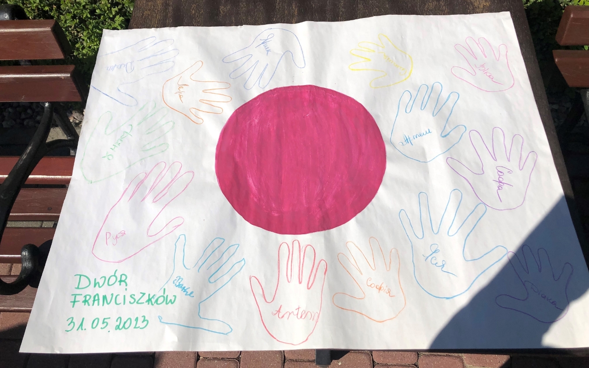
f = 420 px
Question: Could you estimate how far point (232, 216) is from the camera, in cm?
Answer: 69.2 centimeters, roughly.

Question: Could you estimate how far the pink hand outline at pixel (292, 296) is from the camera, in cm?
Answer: 64.0 centimeters, roughly.

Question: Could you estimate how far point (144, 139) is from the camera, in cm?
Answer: 75.0 centimeters, roughly.

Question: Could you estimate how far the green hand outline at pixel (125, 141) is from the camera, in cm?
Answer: 75.0 centimeters, roughly.

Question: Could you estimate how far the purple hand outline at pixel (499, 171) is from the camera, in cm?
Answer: 69.6 centimeters, roughly.

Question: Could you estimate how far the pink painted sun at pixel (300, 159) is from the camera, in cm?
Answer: 73.3 centimeters, roughly.

